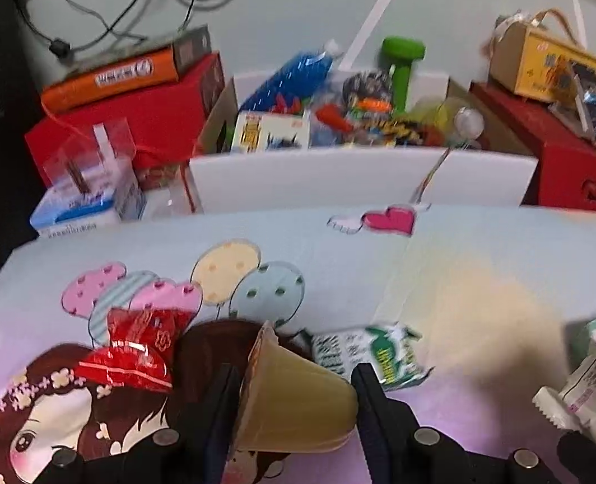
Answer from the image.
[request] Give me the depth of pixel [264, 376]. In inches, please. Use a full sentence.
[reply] The z-distance from the camera to pixel [264, 376] is 3.8 in.
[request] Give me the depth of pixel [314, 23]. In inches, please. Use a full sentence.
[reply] The z-distance from the camera to pixel [314, 23] is 20.5 in.
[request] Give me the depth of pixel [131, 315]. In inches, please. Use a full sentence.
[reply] The z-distance from the camera to pixel [131, 315] is 8.7 in.
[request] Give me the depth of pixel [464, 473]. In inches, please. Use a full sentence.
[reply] The z-distance from the camera to pixel [464, 473] is 2.2 in.
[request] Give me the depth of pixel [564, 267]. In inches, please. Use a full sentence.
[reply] The z-distance from the camera to pixel [564, 267] is 10.8 in.
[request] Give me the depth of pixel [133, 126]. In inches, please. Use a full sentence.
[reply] The z-distance from the camera to pixel [133, 126] is 17.0 in.
